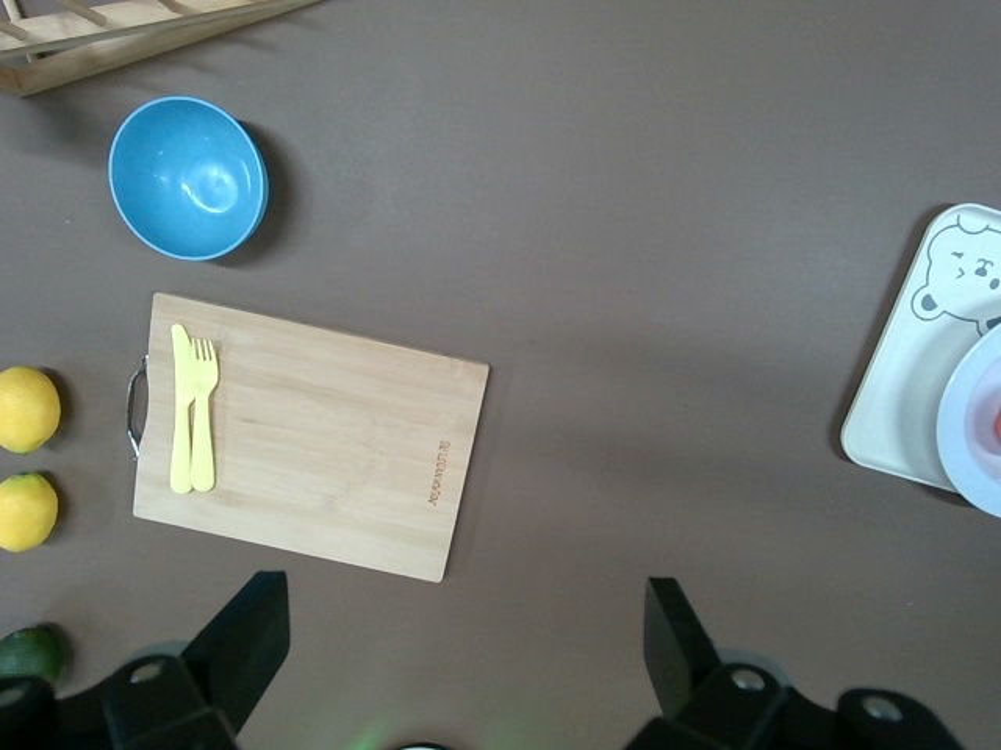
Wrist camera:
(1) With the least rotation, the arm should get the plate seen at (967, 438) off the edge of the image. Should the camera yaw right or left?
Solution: Left
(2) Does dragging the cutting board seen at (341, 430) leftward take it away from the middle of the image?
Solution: Yes
